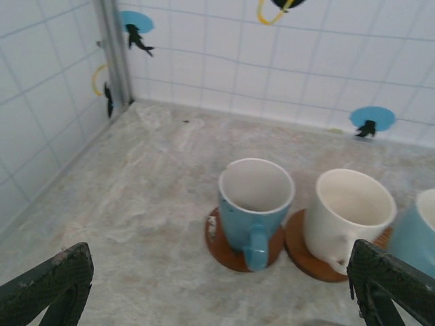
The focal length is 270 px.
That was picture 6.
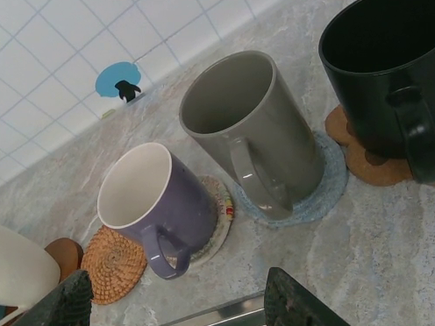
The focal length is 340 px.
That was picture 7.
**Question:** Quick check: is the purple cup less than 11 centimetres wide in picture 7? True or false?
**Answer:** True.

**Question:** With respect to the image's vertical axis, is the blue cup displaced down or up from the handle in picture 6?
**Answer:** Up.

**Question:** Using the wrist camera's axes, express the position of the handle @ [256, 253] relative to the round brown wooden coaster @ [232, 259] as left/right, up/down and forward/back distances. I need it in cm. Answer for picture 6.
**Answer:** Right: 1.8 centimetres / up: 3.7 centimetres / back: 8.5 centimetres.

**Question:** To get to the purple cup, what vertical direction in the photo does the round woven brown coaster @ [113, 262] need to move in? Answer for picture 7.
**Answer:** Up.

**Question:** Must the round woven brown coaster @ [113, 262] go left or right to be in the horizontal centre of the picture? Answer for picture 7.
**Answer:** Right.

